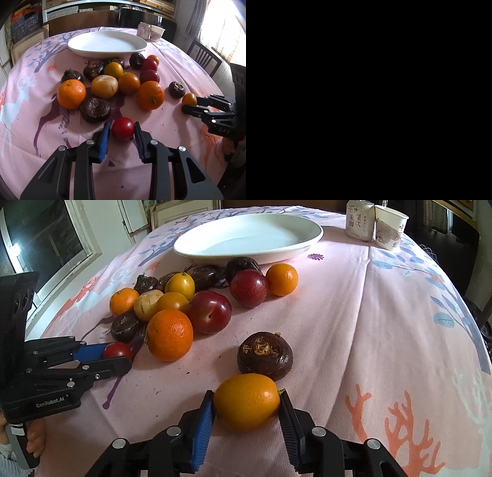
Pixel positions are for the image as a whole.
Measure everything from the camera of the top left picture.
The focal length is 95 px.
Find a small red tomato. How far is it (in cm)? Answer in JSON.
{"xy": [122, 129], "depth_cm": 10.2}
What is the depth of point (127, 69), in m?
0.213
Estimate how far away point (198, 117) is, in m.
0.120
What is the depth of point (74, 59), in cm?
21.8
